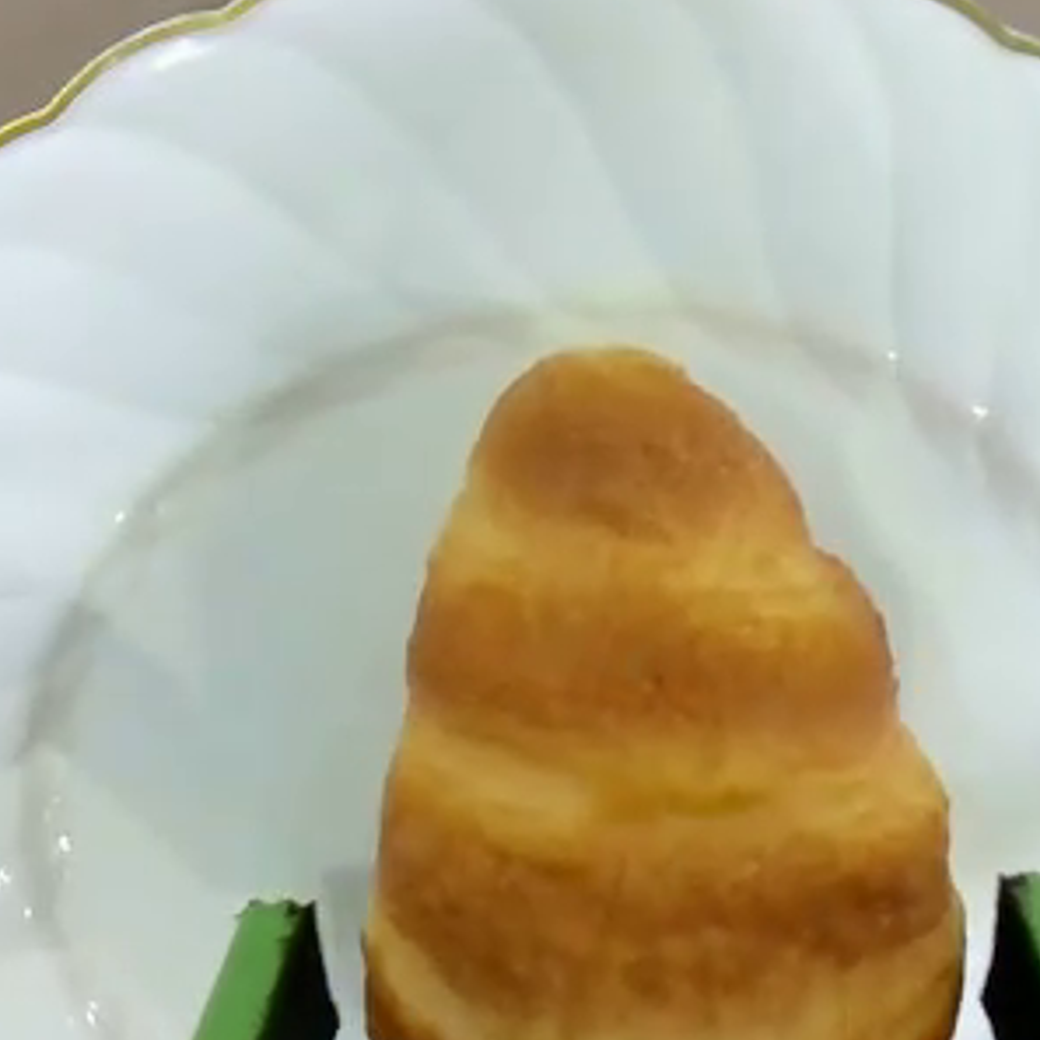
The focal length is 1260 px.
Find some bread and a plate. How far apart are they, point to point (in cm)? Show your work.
Bread: at (663, 761), depth ~ 11.3 cm
Plate: at (103, 414), depth ~ 12.4 cm
Difference in the image plane ~ 6.6 cm
Depth difference = 12.4 - 11.3 = 1.1 cm
Distance = sqrt(difference in the image plane**2 + depth difference**2) = sqrt(6.6**2 + 1.1**2) = 6.7 cm
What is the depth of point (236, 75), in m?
0.11
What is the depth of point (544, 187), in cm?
12.0
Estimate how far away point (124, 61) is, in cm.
10.8
